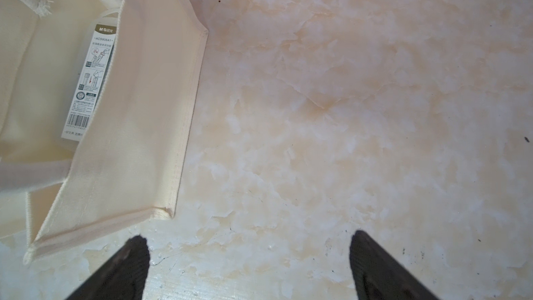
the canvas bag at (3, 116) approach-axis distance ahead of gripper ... 9.8 cm
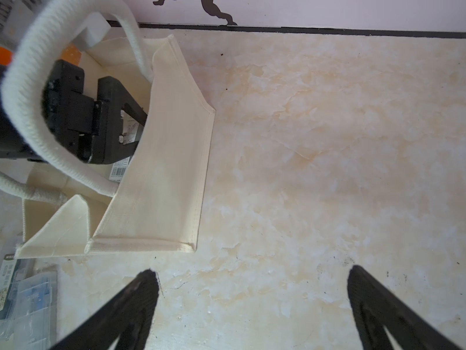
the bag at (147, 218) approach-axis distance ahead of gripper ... 10.8 cm
